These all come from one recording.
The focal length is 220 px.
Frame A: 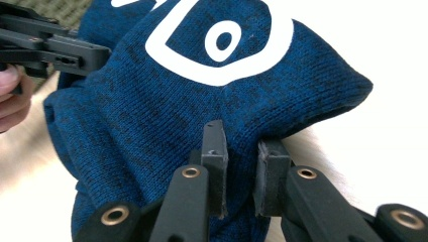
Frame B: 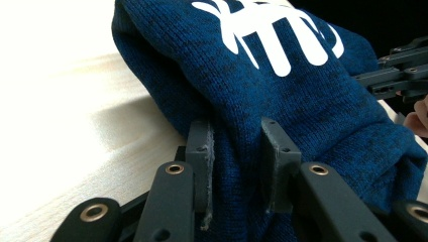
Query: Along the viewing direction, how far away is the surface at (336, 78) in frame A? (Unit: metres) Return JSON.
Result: {"result_m": 0.073}
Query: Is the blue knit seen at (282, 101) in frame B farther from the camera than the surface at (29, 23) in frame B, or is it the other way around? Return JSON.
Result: {"result": "surface at (29, 23) in frame B"}
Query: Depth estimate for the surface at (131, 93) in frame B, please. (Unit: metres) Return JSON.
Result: {"result_m": 0.150}
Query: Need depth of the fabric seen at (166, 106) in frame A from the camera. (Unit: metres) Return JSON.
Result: {"result_m": 0.103}
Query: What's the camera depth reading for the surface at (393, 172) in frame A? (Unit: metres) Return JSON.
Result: {"result_m": 0.115}
